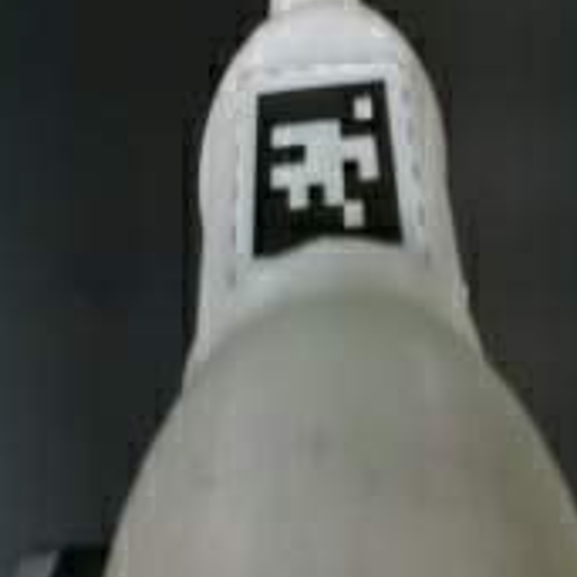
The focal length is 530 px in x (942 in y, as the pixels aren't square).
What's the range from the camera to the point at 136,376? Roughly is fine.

0.20 m

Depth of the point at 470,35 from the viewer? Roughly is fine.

0.22 m

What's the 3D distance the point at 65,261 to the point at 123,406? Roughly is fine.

0.04 m

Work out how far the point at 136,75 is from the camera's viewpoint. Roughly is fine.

0.20 m

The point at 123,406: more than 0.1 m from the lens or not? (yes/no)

yes

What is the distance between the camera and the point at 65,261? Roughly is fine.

0.20 m

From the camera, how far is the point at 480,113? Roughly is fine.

0.22 m

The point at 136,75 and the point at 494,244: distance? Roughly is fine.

0.15 m

